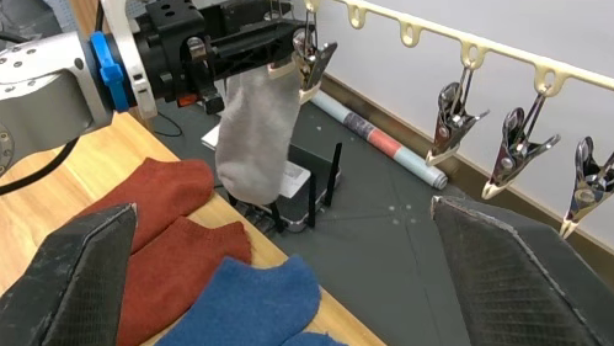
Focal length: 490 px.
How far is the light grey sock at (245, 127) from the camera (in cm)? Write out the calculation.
Physical size ≈ 6.2 cm
Edges: (220, 122), (291, 136)
Size in pixels = √((291 - 220)² + (136 - 122)²) = 72 px
Depth = focal length · physical size / size in pixels = 490 · 6.2 / 72 = 42.2 cm
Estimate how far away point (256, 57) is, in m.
0.313
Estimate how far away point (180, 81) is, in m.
0.297
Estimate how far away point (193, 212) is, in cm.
49.1
